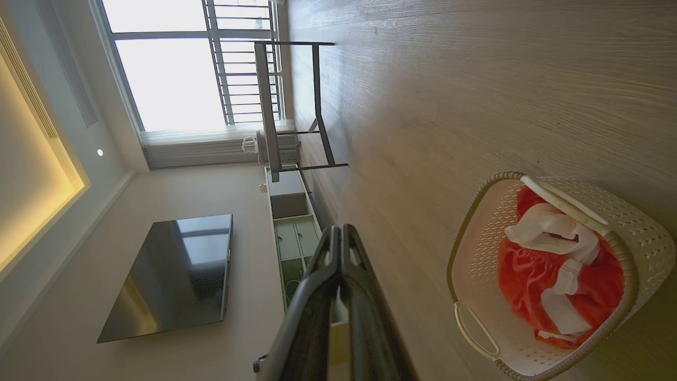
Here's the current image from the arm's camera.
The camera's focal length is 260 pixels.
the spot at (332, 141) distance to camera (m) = 1.85
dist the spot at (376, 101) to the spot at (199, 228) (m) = 1.94
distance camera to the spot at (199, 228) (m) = 2.26
